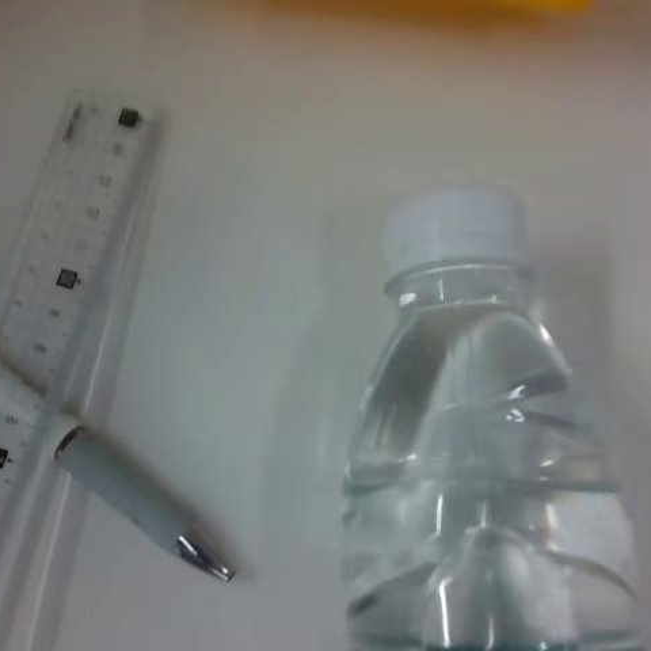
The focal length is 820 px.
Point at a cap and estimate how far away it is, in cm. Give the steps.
Position in the image: (460, 223)
Edges: (451, 188), (456, 258)
Apparent size = √((456 - 451)² + (258 - 188)²) = 70 px
Actual size ≈ 1.7 cm
Depth = focal length × actual size / apparent size = 820 × 1.7 / 70 = 19.9 cm
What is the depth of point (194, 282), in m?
0.224
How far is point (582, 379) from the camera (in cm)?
20.3
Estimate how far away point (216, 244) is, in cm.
22.5
